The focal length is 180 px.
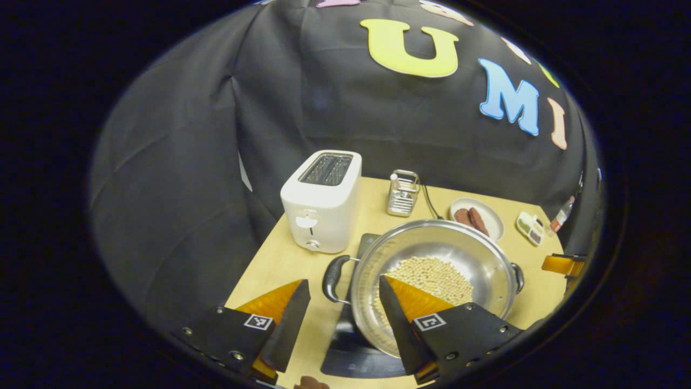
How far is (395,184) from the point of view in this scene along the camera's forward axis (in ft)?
1.41

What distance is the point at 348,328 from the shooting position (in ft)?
0.67

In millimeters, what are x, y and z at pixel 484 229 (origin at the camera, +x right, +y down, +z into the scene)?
(402, 106, 370)

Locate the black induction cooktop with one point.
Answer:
(353, 354)

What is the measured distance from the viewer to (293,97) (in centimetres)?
51.7

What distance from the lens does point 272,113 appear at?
565 mm

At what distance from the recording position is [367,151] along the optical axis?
2.002 feet

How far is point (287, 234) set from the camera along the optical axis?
0.41 m

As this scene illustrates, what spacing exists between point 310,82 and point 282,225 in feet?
1.81

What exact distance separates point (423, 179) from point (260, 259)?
2.087 ft

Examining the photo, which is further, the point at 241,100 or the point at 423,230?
the point at 241,100

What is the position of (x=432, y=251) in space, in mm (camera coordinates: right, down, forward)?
(163, 115, 280)

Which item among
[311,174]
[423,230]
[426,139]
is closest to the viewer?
[423,230]

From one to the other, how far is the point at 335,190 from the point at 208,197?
1.361ft

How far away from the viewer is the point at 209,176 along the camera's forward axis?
399mm

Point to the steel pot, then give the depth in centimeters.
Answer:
(478, 258), 23.9 centimeters

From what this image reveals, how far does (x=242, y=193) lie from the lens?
1.808ft

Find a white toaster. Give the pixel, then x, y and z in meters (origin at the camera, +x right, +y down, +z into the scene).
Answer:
(323, 201), at (-0.036, 0.006, 0.274)

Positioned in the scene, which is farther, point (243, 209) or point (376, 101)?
point (243, 209)

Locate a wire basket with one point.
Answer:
[401, 193]

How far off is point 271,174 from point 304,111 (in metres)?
0.38
